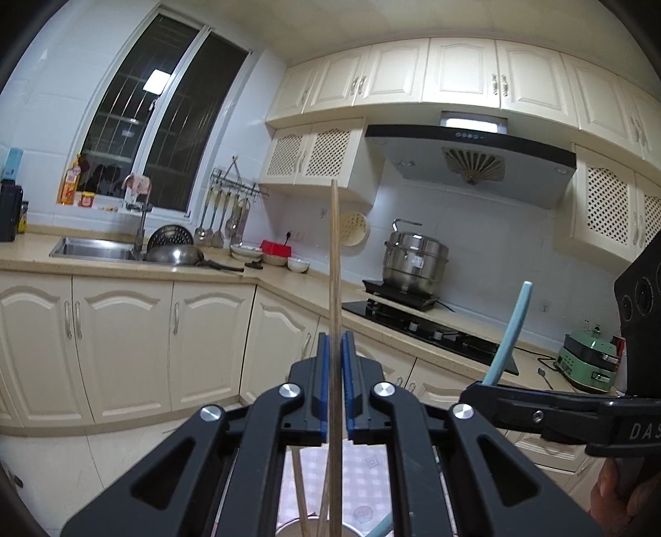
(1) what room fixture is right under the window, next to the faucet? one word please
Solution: sink
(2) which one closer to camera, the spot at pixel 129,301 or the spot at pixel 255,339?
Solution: spot at pixel 129,301
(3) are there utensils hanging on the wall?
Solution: yes, several metal ones
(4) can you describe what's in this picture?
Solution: a wide-angle view of a kitchen with cream cabinets, a long counter and a range hood, with a black gripper in front holding a thin wooden stick upright.
